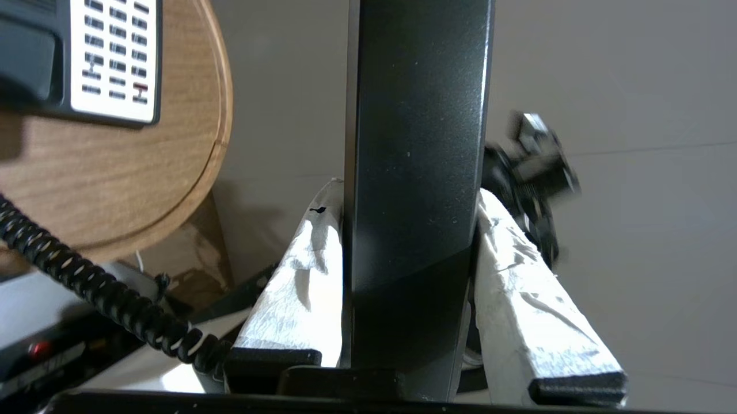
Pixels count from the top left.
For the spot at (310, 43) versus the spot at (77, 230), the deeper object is the spot at (310, 43).
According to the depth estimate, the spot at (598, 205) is 31.3 inches from the camera.
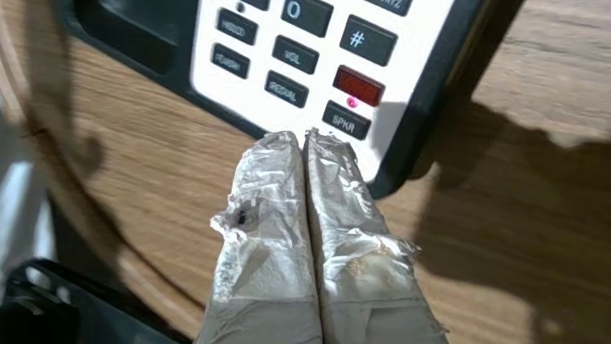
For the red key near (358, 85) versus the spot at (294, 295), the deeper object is the red key near (358, 85).
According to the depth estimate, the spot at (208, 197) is 9.6 inches from the camera.
